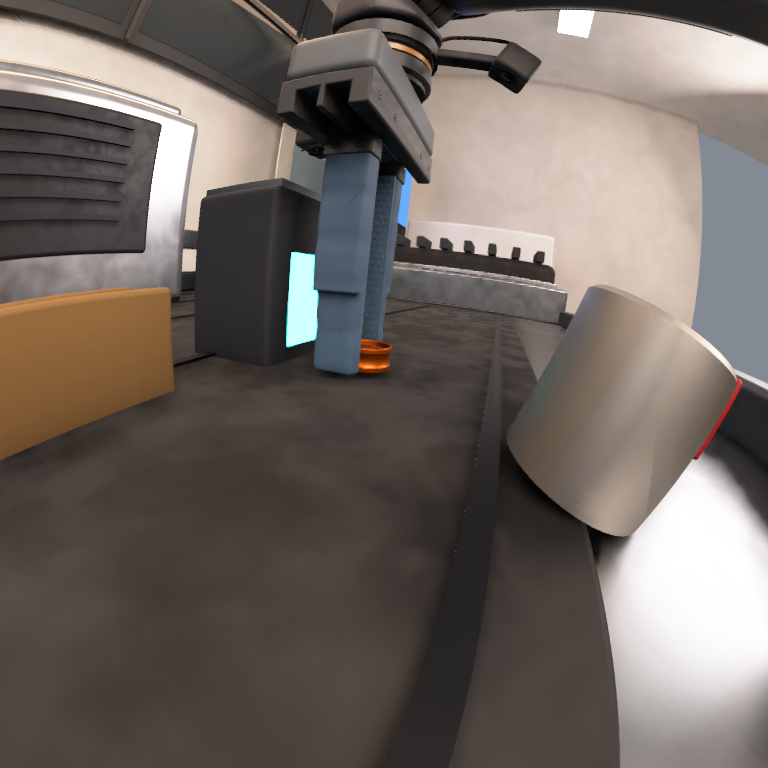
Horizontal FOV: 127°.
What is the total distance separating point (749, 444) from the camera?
14.5 cm

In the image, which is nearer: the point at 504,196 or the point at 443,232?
the point at 443,232

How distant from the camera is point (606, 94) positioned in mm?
2122

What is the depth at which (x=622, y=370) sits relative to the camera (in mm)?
75

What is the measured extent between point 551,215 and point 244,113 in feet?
8.85

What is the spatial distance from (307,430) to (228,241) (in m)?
0.14

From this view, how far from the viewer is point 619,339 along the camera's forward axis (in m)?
0.08

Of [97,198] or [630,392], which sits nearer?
[630,392]

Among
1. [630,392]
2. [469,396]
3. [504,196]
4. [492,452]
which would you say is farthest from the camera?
[504,196]

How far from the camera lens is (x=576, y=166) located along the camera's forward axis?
2.51 metres

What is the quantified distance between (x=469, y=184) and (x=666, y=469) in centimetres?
352.4

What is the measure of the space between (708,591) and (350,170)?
22.5 centimetres

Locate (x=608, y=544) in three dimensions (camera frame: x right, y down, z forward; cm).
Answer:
(7.1, 5.1, 8.6)

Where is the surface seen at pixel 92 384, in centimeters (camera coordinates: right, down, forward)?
(-11.5, 0.0, 10.4)

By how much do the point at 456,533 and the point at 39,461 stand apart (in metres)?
0.13

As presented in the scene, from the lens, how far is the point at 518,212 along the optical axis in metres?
2.84

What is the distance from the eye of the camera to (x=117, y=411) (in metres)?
0.12

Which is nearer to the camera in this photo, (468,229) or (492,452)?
(492,452)

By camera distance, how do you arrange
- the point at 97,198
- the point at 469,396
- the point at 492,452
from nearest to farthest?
1. the point at 492,452
2. the point at 469,396
3. the point at 97,198

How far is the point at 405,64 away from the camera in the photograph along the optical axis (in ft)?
0.43

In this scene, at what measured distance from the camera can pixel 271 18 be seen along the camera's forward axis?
117.5 centimetres

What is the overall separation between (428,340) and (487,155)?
3.39m

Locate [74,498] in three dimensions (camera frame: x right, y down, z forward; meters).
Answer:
(-0.084, 0.031, 0.064)
